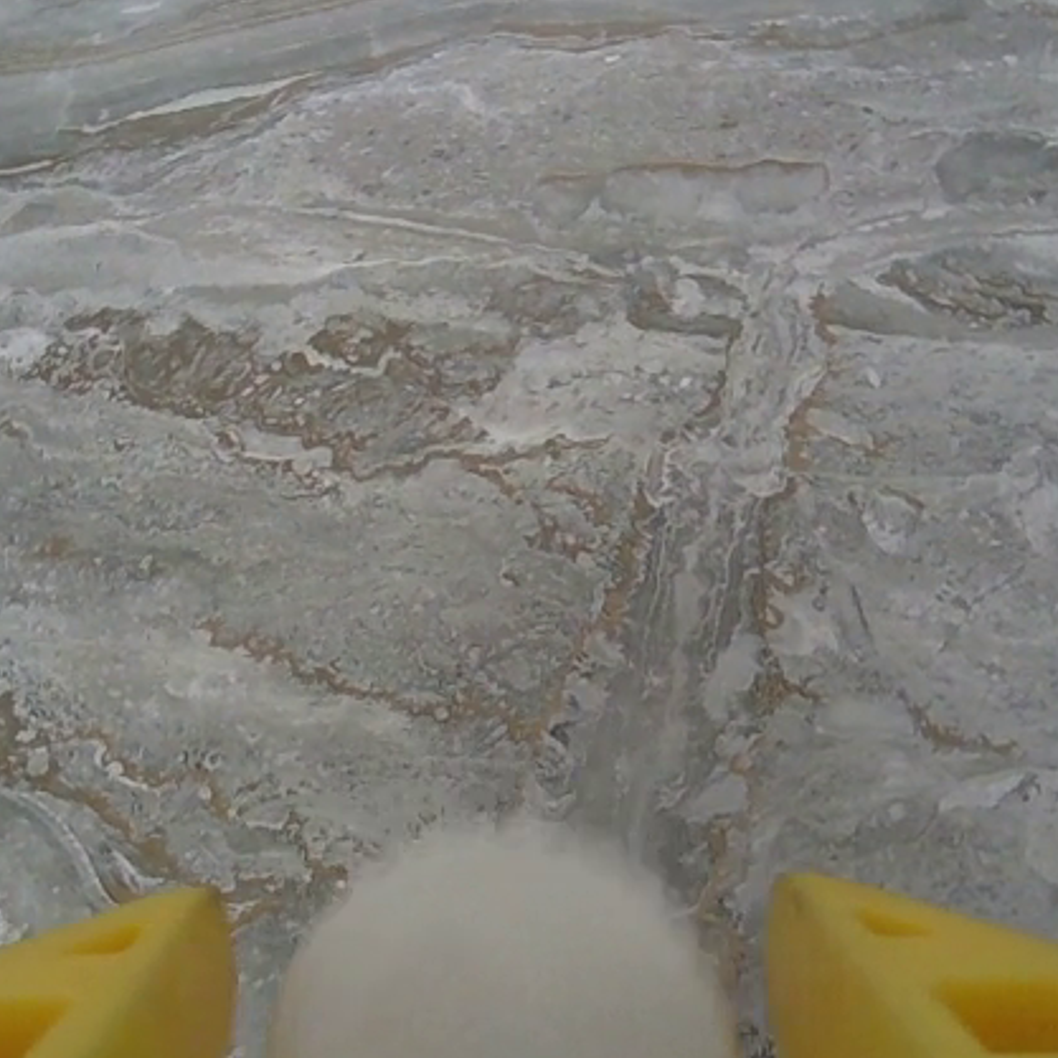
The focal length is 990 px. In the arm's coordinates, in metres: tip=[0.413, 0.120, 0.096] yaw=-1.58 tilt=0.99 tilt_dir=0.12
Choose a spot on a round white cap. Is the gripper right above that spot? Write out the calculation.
Round white cap: at (501, 1016)
Going straight down, the gripper lands at: (590, 1018)
Error right in the picture: about 0.001 m
Error up in the picture: about -0.007 m
Picture right, in the arm's axes = (cos(yaw), sin(yaw)) = (cos(-1.58), sin(-1.58)) = (-0.009, -1.000)
Picture up, in the arm's axes = (-sin(yaw), cos(yaw)) = (1.000, -0.009)
Move = error right * picture right + error up * picture up = 0.001 * (-0.009, -1.000) + (-0.007) * (1.000, -0.009) = (-0.007, -0.001) m
Goal = tip + move = (0.413, 0.120) + (-0.007, -0.001) = (0.406, 0.119) m
Distance to move = sqrt((-0.007)^2 + (-0.001)^2) = 0.007 m
Lined up (within 0.02 m)? 0.007 < 0.02, so yes
